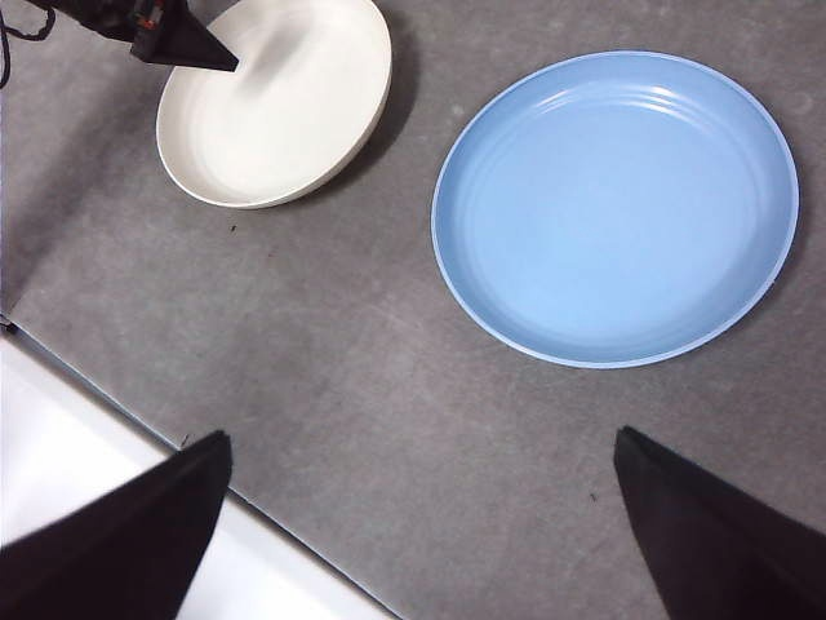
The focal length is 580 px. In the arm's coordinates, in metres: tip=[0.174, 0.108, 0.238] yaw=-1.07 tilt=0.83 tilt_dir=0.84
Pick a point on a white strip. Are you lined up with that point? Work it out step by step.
White strip: pixel (58, 446)
Spot straight below the gripper: (562, 513)
Error right in the picture ≈ -0.354 m
Error up in the picture ≈ 0.049 m
Picture right, in the arm's axes = (cos(yaw), sin(yaw)) = (cos(-1.07), sin(-1.07)) = (0.480, -0.877)
Picture up, in the arm's axes = (-sin(yaw), cos(yaw)) = (0.877, 0.480)
Move = error right × picture right + error up × picture up = -0.354 × (0.480, -0.877) + 0.049 × (0.877, 0.480) = (-0.127, 0.334) m
Goal = tip + move = (0.174, 0.108) + (-0.127, 0.334) = (0.047, 0.442) m
Length of the move = √((-0.127)² + 0.334²) = 0.357 m
Lined up (within 0.02 m)? 0.357 ≥ 0.02, so no
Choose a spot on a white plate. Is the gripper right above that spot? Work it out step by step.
White plate: pixel (278, 103)
Spot straight below the gripper: (562, 513)
Error right in the picture ≈ -0.192 m
Error up in the picture ≈ 0.306 m
Picture right, in the arm's axes = (cos(yaw), sin(yaw)) = (cos(-1.07), sin(-1.07)) = (0.480, -0.877)
Picture up, in the arm's axes = (-sin(yaw), cos(yaw)) = (0.877, 0.480)
Move = error right × picture right + error up × picture up = -0.192 × (0.480, -0.877) + 0.306 × (0.877, 0.480) = (0.176, 0.315) m
Goal = tip + move = (0.174, 0.108) + (0.176, 0.315) = (0.350, 0.423) m
Length of the move = √(0.176² + 0.315²) = 0.361 m
Lined up (within 0.02 m)? 0.361 ≥ 0.02, so no
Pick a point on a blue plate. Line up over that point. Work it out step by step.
Blue plate: pixel (618, 208)
Spot straight below the gripper: (562, 513)
Error right in the picture ≈ 0.049 m
Error up in the picture ≈ 0.174 m
Picture right, in the arm's axes = (cos(yaw), sin(yaw)) = (cos(-1.07), sin(-1.07)) = (0.480, -0.877)
Picture up, in the arm's axes = (-sin(yaw), cos(yaw)) = (0.877, 0.480)
Move = error right × picture right + error up × picture up = 0.049 × (0.480, -0.877) + 0.174 × (0.877, 0.480) = (0.176, 0.041) m
Goal = tip + move = (0.174, 0.108) + (0.176, 0.041) = (0.350, 0.149) m
Length of the move = √(0.176² + 0.041²) = 0.181 m
Lined up before moving (within 0.02 m)? 0.181 ≥ 0.02, so no
